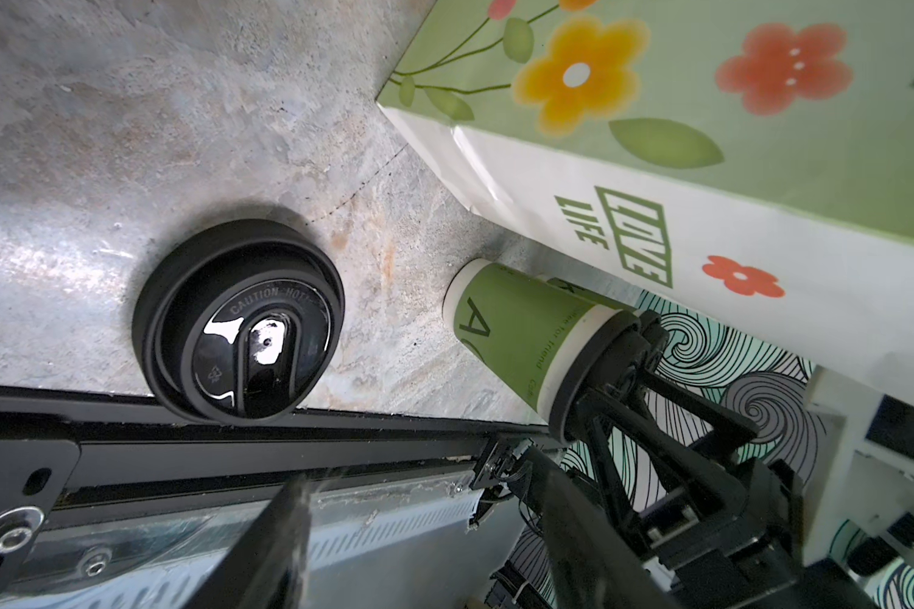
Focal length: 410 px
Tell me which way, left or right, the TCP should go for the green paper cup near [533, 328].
right
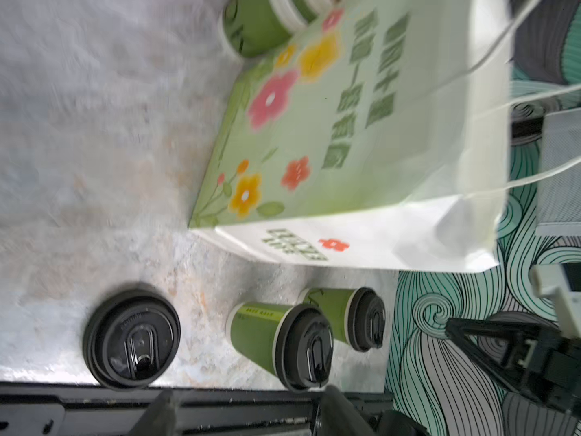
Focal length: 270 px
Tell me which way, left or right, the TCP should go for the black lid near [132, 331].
left
